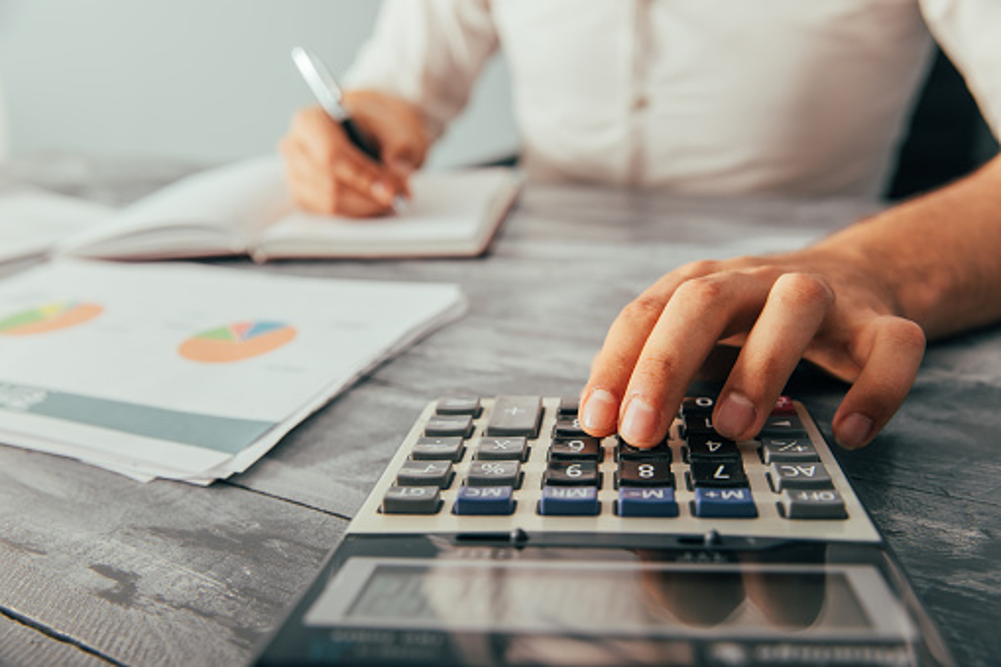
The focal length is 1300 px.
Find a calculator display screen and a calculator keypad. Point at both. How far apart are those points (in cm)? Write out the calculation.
Calculator display screen: at (606, 601), depth: about 31.6 cm
Calculator keypad: at (616, 475), depth: about 36.9 cm
Difference in the image plane: about 2.6 cm
Depth difference = 36.9 - 31.6 = 5.3 cm
Total distance = sqrt(difference in the image plane^2 + depth difference^2) = sqrt(2.6^2 + 5.3^2) = 5.9 cm
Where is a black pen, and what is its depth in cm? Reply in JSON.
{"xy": [335, 105], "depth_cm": 79.5}
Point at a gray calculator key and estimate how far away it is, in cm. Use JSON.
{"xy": [813, 504], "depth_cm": 34.5}
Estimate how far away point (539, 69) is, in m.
0.987
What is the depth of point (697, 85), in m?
0.907
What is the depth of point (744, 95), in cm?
89.1
